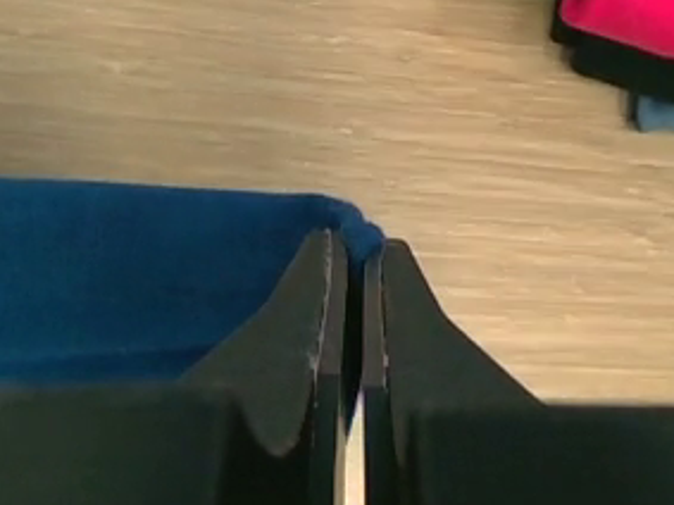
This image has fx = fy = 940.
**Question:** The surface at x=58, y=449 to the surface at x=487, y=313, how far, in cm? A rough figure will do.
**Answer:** About 40 centimeters

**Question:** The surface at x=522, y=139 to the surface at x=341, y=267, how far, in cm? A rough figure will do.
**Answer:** About 32 centimeters

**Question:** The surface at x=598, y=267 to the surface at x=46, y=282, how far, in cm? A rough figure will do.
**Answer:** About 32 centimeters

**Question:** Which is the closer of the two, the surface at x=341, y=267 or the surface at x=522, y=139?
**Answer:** The surface at x=341, y=267

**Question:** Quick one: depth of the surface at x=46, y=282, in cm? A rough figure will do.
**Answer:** About 17 centimeters

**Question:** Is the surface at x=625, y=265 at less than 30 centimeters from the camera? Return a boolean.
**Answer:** False

